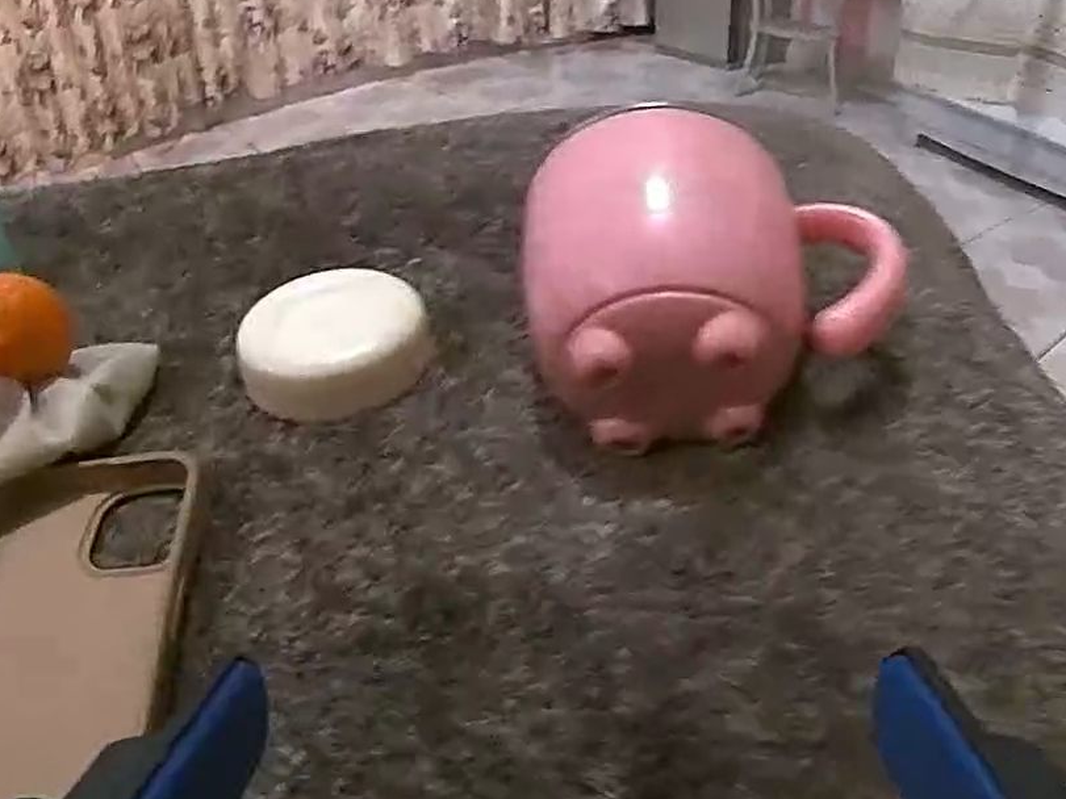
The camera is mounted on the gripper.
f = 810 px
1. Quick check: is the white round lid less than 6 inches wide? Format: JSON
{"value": true}
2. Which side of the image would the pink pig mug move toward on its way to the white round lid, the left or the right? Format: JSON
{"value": "left"}
